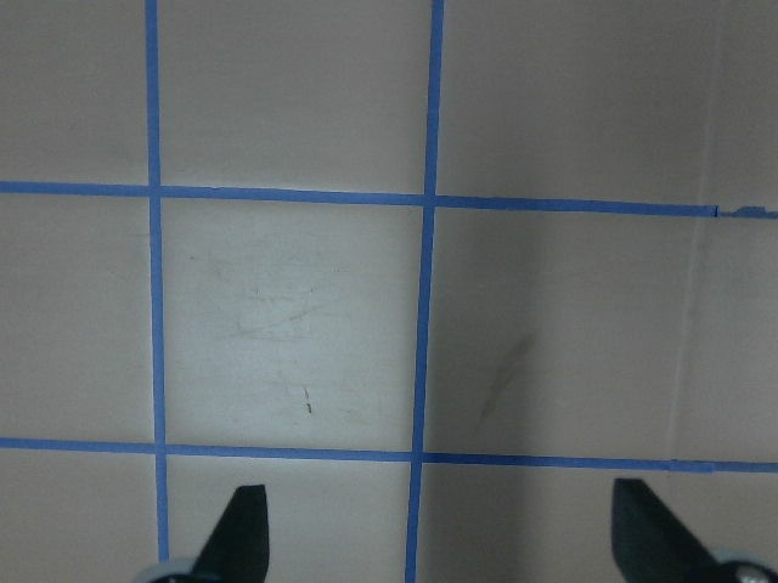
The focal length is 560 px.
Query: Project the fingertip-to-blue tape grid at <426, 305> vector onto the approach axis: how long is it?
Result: 35.6 centimetres.
